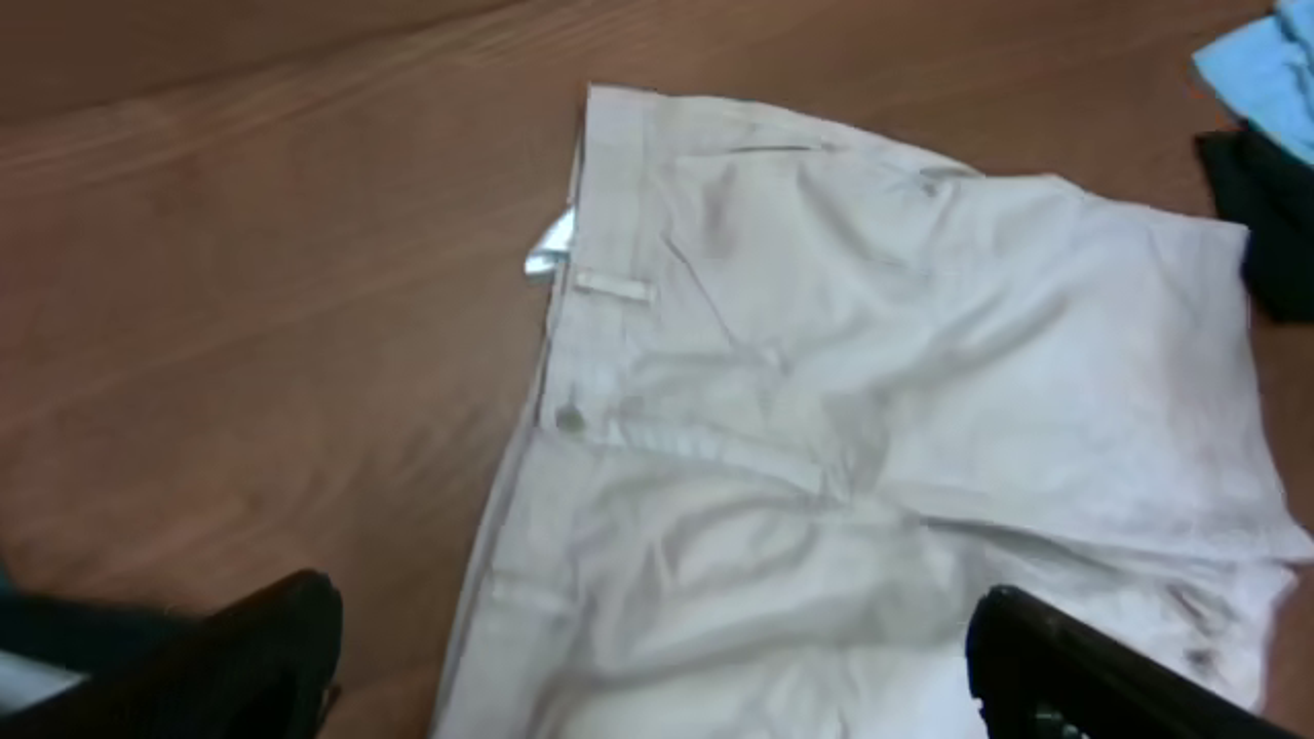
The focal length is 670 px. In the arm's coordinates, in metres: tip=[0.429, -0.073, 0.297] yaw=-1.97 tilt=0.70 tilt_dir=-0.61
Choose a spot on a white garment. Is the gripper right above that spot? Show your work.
White garment: at (892, 403)
Spot straight below the gripper: (569, 543)
Error right in the image ~ 0.192 m
Error up in the image ~ 0.084 m
Image right, in the arm's axes = (cos(yaw), sin(yaw)) = (cos(-1.97), sin(-1.97)) = (-0.389, -0.921)
Image up, in the arm's axes = (-sin(yaw), cos(yaw)) = (0.921, -0.389)
Move = error right * image right + error up * image up = 0.192 * (-0.389, -0.921) + 0.084 * (0.921, -0.389) = (0.003, -0.210) m
Goal = tip + move = (0.429, -0.073) + (0.003, -0.210) = (0.432, -0.283) m
Distance to move = sqrt(0.003**2 + (-0.210)**2) = 0.210 m
Lined up (within 0.02 m)? 0.210 >= 0.02, so no
